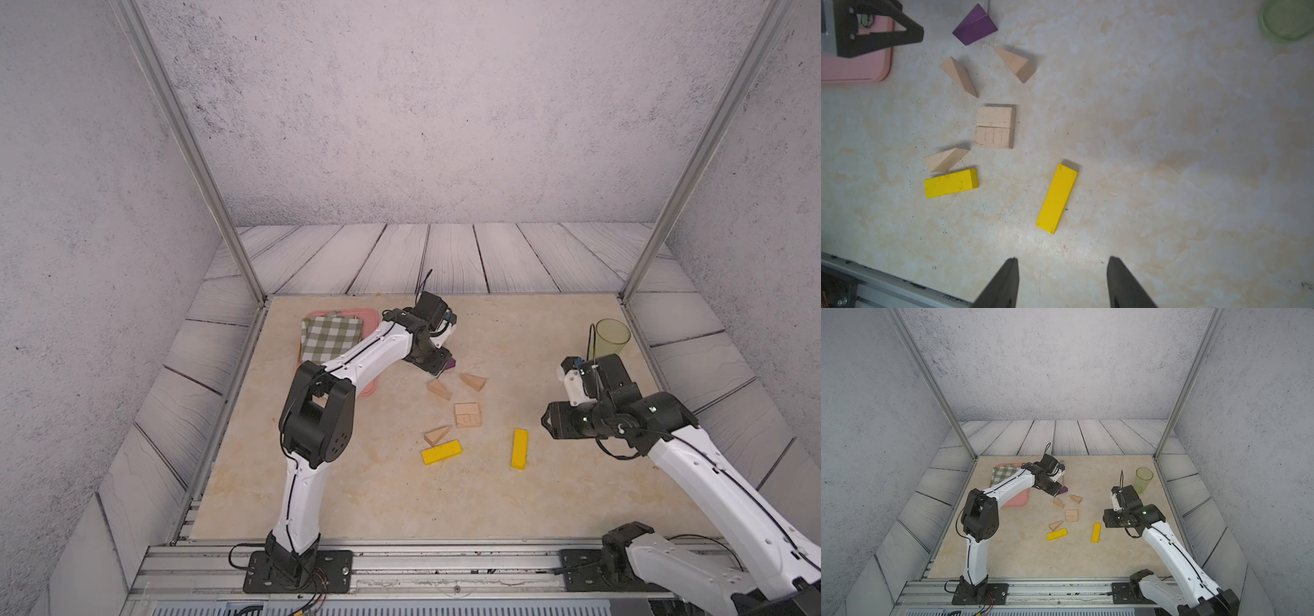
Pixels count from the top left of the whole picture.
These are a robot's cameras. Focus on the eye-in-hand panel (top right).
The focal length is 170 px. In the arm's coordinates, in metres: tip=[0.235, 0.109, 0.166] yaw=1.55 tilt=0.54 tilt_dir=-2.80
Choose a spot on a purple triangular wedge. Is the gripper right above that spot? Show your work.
Purple triangular wedge: at (976, 25)
Going straight down, the gripper lands at: (1088, 202)
Offset right in the image ≈ -0.171 m
Offset up in the image ≈ 0.249 m
Image right, in the arm's axes = (cos(yaw), sin(yaw)) = (cos(1.55), sin(1.55)) = (0.021, 1.000)
Image up, in the arm's axes = (-sin(yaw), cos(yaw)) = (-1.000, 0.021)
Move = offset right × image right + offset up × image up = -0.171 × (0.021, 1.000) + 0.249 × (-1.000, 0.021) = (-0.253, -0.166) m
Goal = tip + move = (0.235, 0.109) + (-0.253, -0.166) = (-0.018, -0.057) m
Length of the move = √((-0.253)² + (-0.166)²) = 0.303 m
Lined up (within 0.02 m)? 0.303 ≥ 0.02, so no
